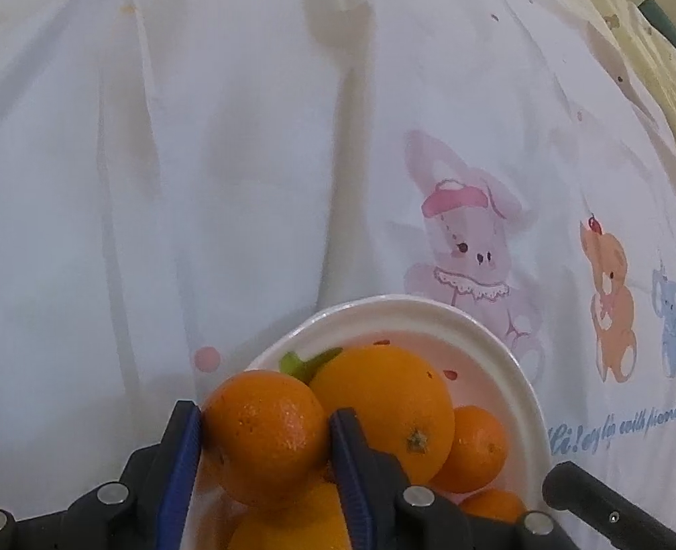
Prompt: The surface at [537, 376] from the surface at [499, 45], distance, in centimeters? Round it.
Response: around 30 cm

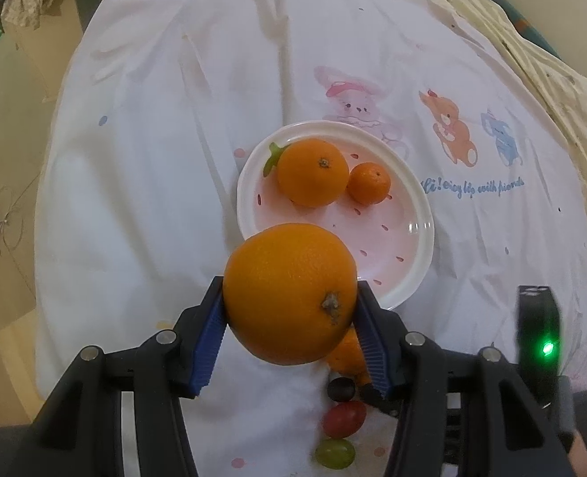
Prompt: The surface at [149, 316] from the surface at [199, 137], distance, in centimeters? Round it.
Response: around 16 cm

